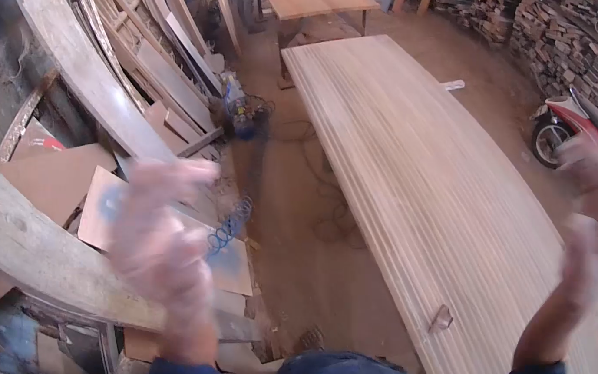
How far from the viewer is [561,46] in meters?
1.310

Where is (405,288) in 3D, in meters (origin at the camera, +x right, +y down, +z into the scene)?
(0.305, 0.304, 0.702)

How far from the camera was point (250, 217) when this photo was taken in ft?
5.248

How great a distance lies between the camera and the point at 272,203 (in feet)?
5.590

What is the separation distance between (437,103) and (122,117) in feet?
4.614

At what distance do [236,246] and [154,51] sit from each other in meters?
1.500

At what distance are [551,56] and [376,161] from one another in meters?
2.532

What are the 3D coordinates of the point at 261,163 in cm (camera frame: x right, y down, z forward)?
(-27.2, -16.4, 191.4)

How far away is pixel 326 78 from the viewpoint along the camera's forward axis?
1.229 m

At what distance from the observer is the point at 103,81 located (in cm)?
81.5

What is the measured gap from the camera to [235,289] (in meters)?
1.369

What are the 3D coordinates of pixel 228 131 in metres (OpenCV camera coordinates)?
(-0.582, -0.446, 2.114)

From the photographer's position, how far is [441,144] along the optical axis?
0.950m

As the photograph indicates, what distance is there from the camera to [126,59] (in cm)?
123.6

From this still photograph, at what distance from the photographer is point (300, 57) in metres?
1.385

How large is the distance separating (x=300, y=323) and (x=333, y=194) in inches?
32.91
